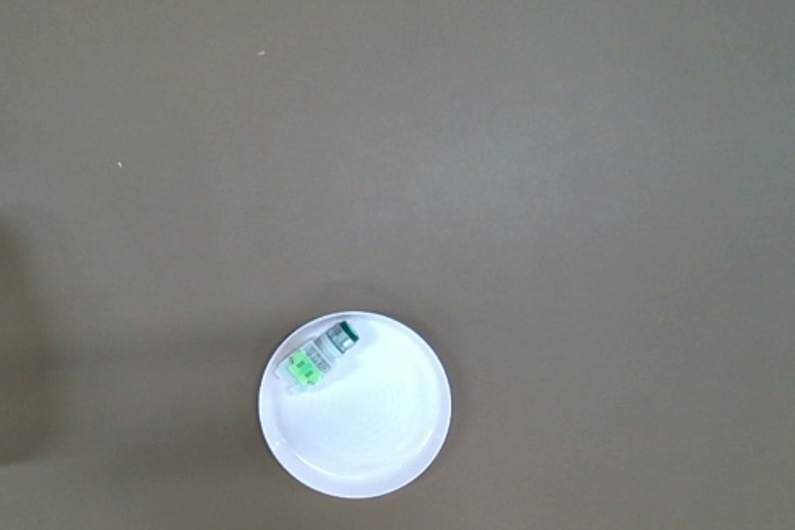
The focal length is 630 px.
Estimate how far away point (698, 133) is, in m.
0.567
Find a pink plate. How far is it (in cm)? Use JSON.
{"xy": [378, 430], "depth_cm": 62.1}
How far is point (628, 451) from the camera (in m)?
0.620
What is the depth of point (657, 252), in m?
0.586
